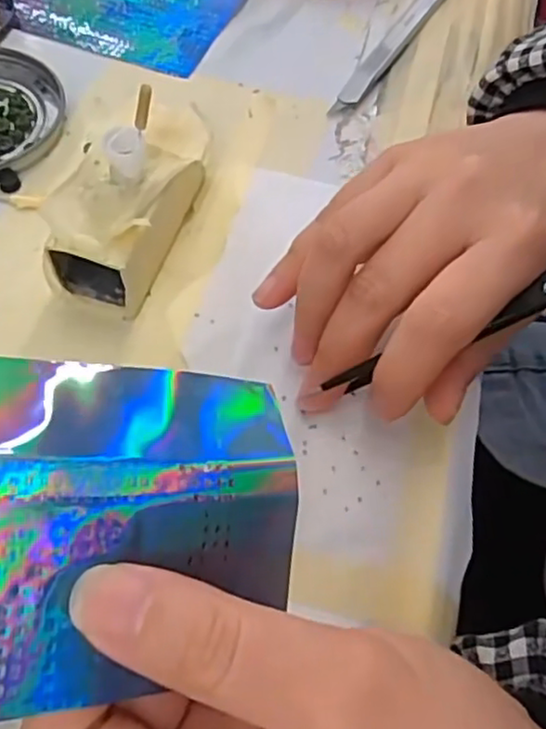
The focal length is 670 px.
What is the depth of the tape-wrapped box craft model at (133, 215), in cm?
25.2
